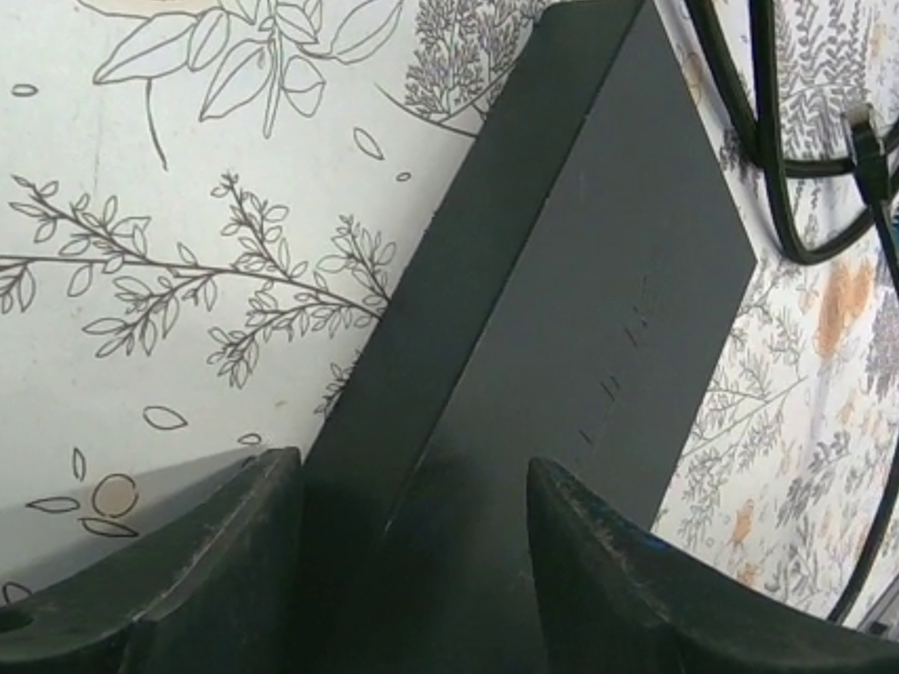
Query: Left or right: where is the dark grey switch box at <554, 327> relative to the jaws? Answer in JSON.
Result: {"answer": "right"}
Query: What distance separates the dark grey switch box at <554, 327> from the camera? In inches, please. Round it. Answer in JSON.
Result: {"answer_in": 6}
